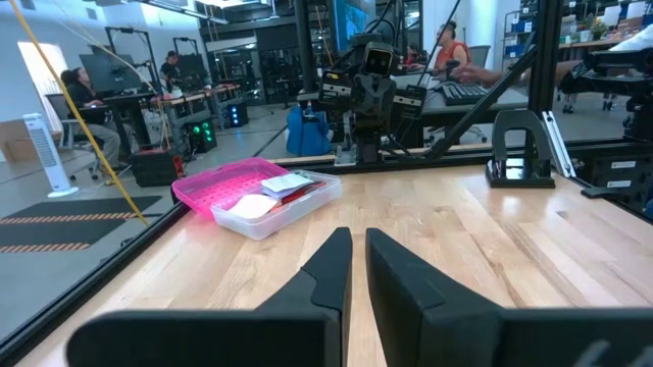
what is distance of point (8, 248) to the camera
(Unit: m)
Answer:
2.54 m
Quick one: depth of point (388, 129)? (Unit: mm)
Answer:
720 mm
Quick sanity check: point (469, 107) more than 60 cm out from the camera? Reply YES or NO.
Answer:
YES
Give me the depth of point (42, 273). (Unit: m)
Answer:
2.13 m
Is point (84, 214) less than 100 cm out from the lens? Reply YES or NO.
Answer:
NO
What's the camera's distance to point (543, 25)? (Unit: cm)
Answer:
62 cm
